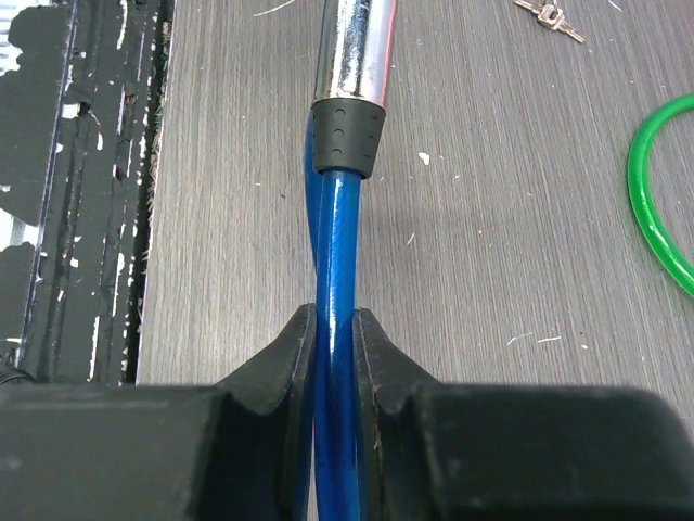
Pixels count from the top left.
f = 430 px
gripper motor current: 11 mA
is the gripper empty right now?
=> no, it's holding something between its fingers.
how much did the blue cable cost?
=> i can't tell the price of the blue cable from a photo.
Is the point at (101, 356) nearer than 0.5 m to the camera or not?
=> yes
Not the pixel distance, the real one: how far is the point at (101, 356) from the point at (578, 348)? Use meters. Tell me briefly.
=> 0.308 m
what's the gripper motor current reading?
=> 11 mA
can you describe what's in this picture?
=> a dark gripper is holding a blue cable with a shiny metal end over a grey wood-grain surface, with small silver keys and part of a green cable off to the right.
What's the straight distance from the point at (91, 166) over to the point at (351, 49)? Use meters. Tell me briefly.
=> Best guess: 0.240 m.
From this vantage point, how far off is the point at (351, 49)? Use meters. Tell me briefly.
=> Roughly 0.129 m from the viewpoint.
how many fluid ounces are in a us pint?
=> 16 fluid ounces
